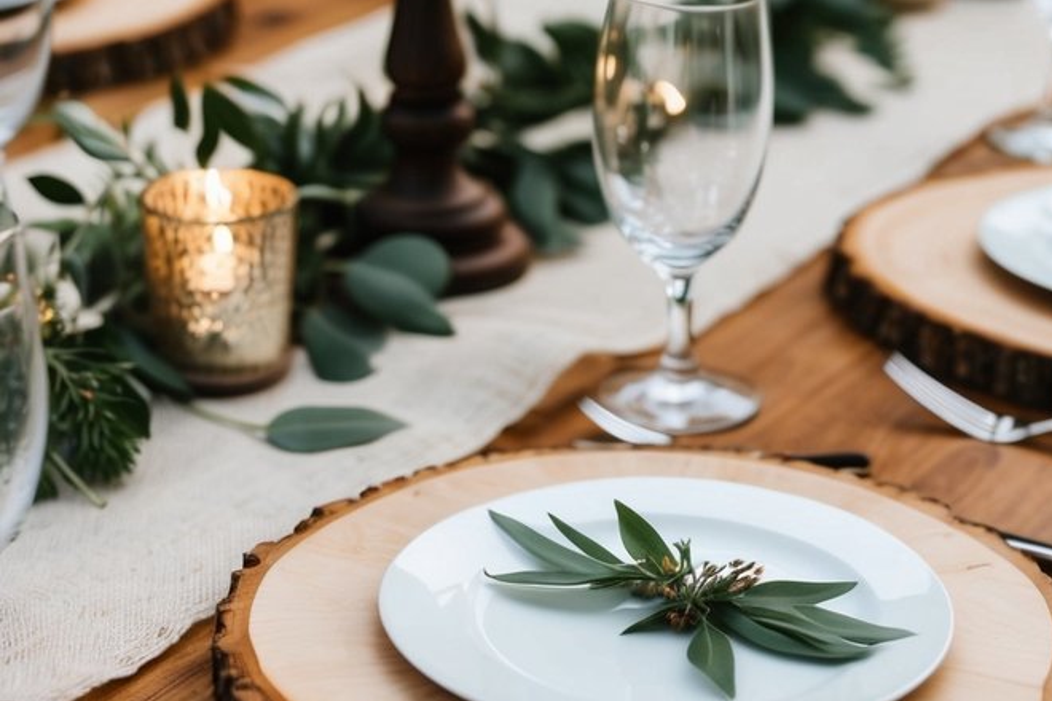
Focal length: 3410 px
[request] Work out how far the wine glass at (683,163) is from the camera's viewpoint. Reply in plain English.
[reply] Around 1.45 metres.
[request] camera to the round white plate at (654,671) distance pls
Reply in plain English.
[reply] Estimated at 1.22 metres.
